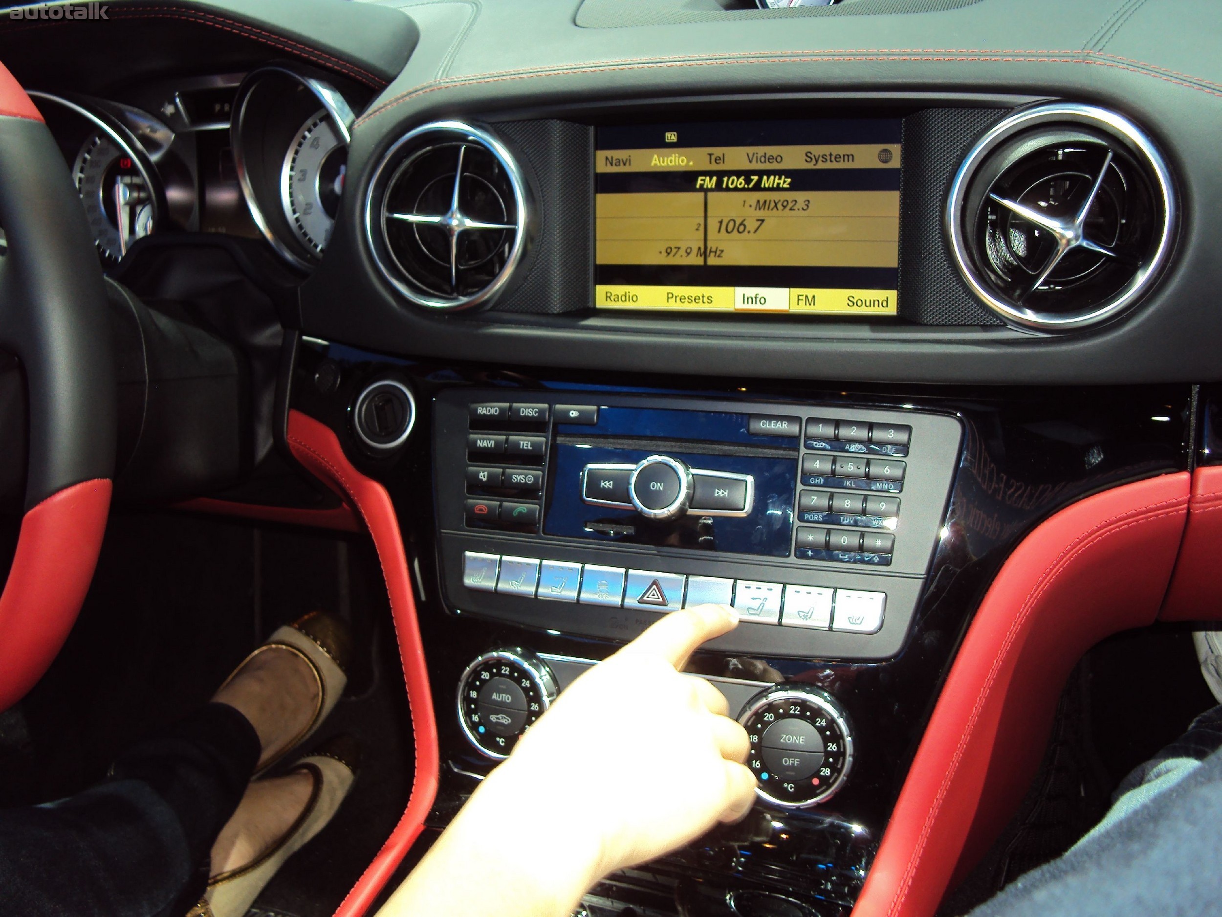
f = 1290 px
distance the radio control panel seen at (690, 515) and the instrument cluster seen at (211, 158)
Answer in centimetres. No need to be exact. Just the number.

37

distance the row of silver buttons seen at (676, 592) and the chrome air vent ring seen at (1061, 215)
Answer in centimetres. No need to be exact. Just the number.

24

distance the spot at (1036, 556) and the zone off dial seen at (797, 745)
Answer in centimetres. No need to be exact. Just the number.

14

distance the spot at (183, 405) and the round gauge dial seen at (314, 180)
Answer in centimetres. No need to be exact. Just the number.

14

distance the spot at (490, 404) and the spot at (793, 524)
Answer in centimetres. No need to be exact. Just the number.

16

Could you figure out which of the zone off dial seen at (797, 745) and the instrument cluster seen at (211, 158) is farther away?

instrument cluster

